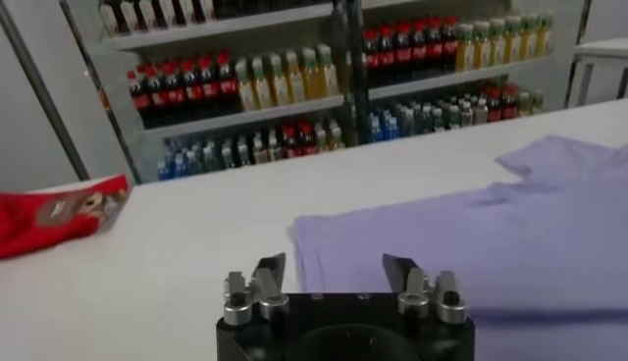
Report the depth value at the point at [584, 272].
The depth is 0.31 metres.
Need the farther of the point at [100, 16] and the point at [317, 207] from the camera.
The point at [100, 16] is deeper.
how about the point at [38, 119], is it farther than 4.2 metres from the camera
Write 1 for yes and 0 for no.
0
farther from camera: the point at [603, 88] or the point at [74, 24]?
The point at [603, 88] is farther.
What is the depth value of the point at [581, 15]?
I'd say 1.30 metres.
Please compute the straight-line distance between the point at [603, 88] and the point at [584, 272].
Straight line: 2.73 metres.
